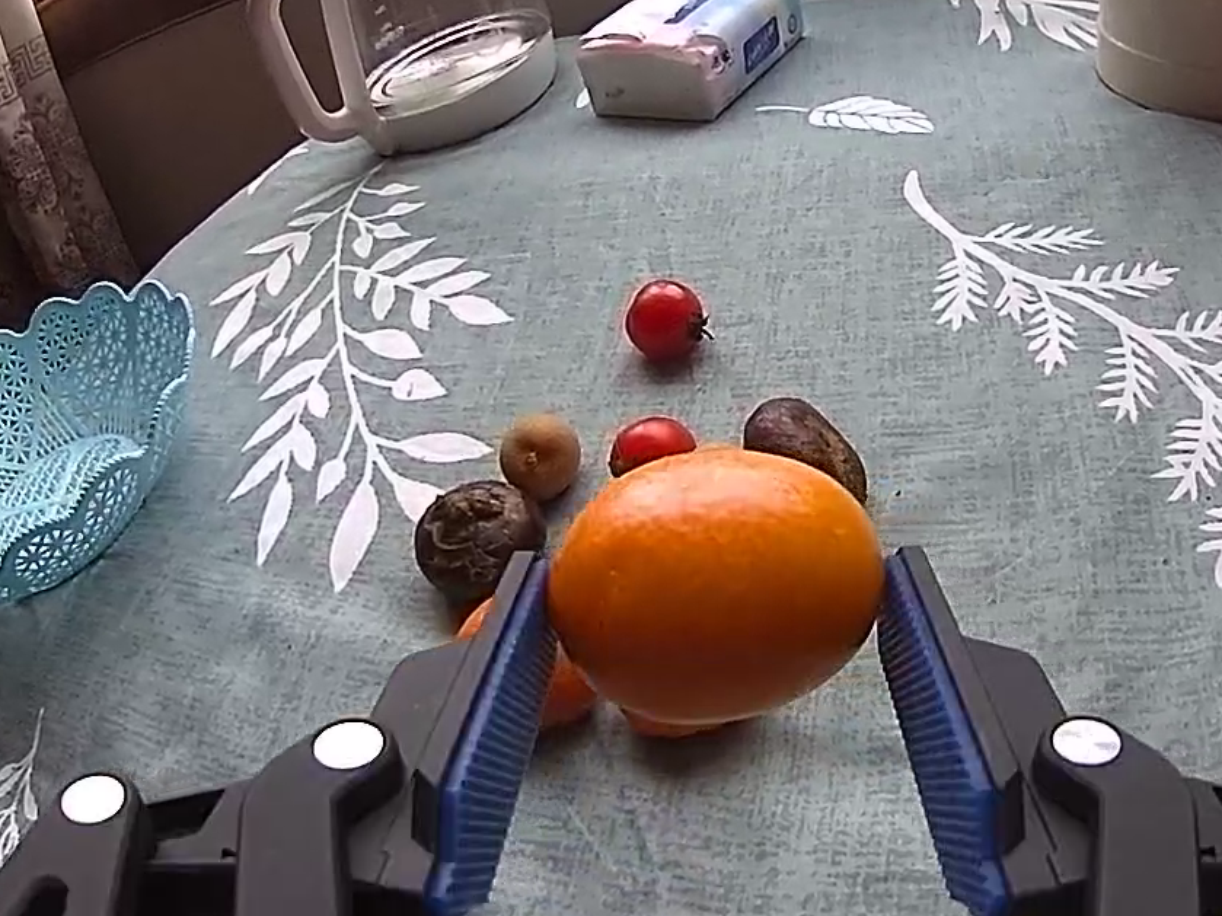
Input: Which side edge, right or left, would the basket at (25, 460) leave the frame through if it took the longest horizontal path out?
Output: right
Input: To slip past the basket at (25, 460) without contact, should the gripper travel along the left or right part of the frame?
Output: right
